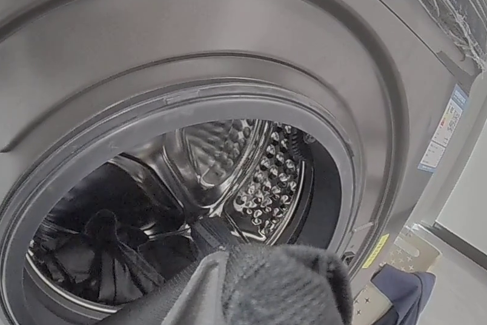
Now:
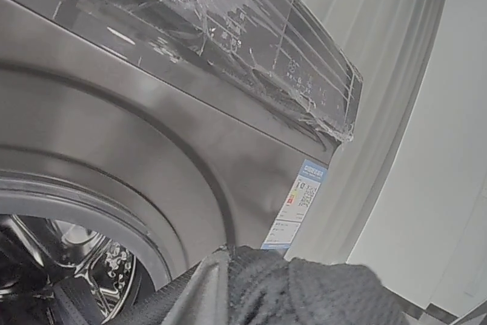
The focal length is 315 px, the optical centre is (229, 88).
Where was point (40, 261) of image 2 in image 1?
[180, 202]
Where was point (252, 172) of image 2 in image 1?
[424, 90]
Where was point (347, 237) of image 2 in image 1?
[438, 195]
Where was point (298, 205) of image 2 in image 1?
[446, 129]
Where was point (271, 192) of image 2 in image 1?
[433, 112]
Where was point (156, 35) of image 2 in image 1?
out of view
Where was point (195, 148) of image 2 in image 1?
[391, 62]
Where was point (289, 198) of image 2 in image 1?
[442, 121]
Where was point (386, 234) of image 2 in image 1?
[478, 191]
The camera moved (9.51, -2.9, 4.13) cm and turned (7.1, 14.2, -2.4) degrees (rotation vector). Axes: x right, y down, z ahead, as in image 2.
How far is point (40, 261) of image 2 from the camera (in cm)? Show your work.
In image 1: (180, 202)
Lens distortion: too large to triangulate
Estimated depth ≈ 45.6 cm
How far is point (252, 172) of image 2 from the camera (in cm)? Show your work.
In image 1: (424, 90)
Lens distortion: too large to triangulate
Estimated depth ≈ 27.6 cm
